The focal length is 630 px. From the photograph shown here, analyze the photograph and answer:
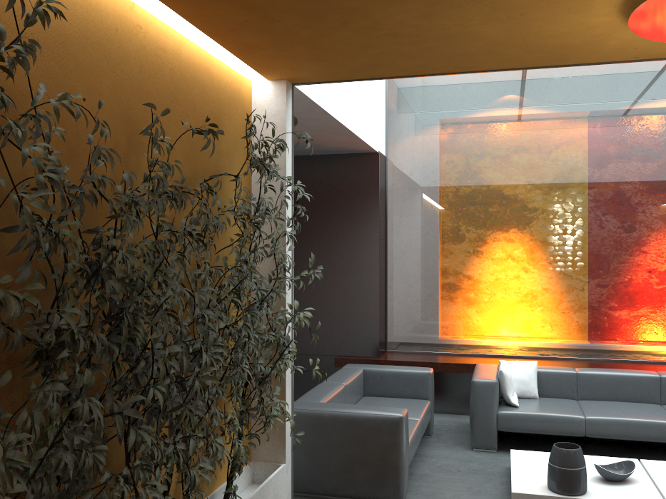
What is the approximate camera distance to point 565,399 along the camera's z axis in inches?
243

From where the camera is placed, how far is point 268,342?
12.6 ft

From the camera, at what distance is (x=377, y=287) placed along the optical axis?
7355mm

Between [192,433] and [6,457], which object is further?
[192,433]

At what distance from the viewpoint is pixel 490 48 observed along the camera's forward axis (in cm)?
361

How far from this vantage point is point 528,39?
3.47 metres

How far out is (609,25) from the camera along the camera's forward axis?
3243 mm

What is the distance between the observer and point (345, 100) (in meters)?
5.85

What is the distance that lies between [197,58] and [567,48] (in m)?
2.12

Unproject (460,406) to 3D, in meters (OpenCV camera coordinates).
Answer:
(1.44, 1.77, 7.11)

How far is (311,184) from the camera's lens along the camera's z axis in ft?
24.8

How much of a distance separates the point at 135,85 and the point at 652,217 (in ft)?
19.9

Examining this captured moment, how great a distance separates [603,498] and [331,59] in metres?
3.43

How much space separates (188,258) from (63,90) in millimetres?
948

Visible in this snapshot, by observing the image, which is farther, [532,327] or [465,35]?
[532,327]

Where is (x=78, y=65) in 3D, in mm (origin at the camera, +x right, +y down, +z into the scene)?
(-1037, -751, 2592)

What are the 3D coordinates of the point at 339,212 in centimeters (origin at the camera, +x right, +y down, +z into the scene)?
(8, -44, 748)

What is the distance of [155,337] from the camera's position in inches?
84.7

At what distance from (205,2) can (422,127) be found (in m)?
5.03

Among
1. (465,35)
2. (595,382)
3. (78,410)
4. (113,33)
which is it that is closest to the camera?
(78,410)

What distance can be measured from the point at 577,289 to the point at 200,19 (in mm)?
5566

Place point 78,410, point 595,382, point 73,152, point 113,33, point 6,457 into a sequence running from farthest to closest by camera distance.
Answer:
point 595,382 → point 113,33 → point 73,152 → point 78,410 → point 6,457

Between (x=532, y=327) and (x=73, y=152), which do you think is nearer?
(x=73, y=152)
